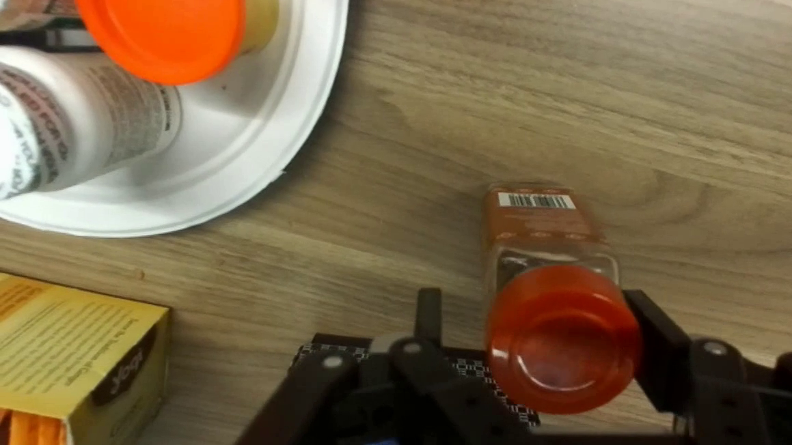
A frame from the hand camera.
Grasp planning: width of the orange lid seen at column 563, row 350, in centimeters?
4.1 cm.
Could you figure out which of the orange lid seen at column 563, row 350 and the white plate is farther away?
The white plate.
